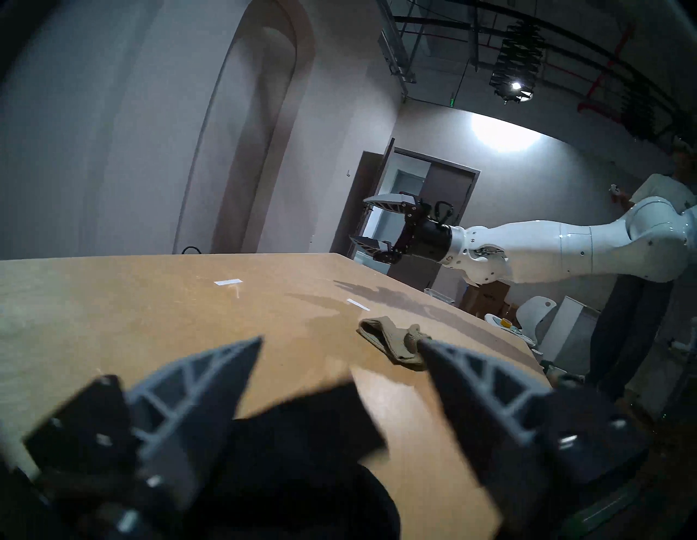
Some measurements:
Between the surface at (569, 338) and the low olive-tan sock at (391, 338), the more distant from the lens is the surface at (569, 338).
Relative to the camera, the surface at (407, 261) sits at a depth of 433.4 cm.
